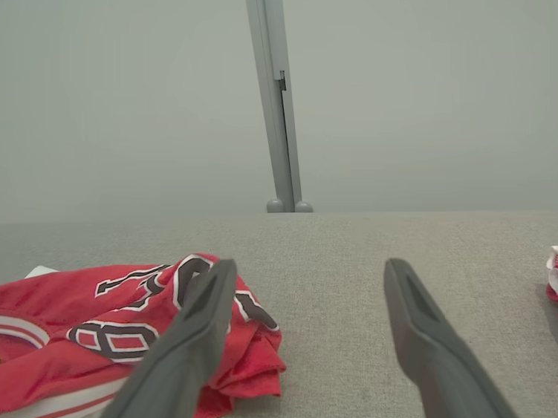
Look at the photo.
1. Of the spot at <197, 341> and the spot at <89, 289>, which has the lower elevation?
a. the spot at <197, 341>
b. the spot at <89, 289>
b
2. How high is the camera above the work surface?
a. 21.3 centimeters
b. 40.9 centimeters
a
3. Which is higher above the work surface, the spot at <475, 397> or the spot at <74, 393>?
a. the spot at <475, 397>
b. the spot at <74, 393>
a
